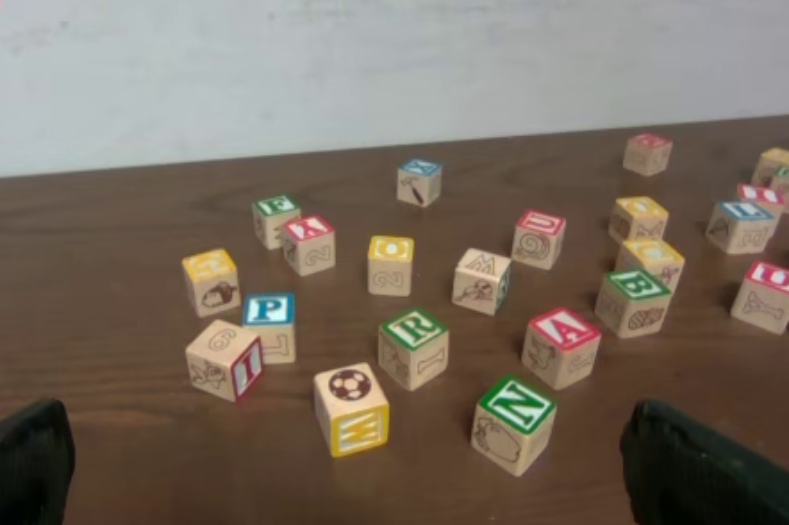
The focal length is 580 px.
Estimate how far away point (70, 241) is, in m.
0.47
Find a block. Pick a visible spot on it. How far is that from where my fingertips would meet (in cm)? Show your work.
Where the fingertips would meet: at (336, 434), depth ≈ 9.5 cm
Block: at (513, 422), depth ≈ 27.1 cm
Forward = object depth - fingertip depth = 27.1 - 9.5 = 17.6 cm
Right of the fingertips ≈ 8.1 cm
Down from the fingertips ≈ 5.7 cm
Straight-line distance = √(forward² + right² + down²) = √(17.6² + 8.1² + 5.7²) = 20.2 cm
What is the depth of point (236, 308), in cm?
39.5
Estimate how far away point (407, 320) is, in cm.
33.6
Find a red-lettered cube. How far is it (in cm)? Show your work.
Position in the image: (772, 290)
Edges: (755, 326), (780, 269)
Apparent size = √((780 - 755)² + (326 - 269)²) = 62 px
True size ≈ 4.0 cm
Depth = focal length × true size / apparent size = 580 × 4.0 / 62 = 37.4 cm
